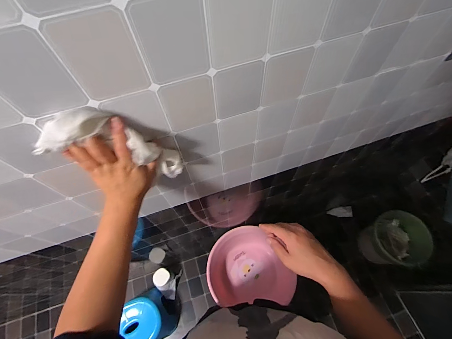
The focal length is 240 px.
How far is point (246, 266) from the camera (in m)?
0.976
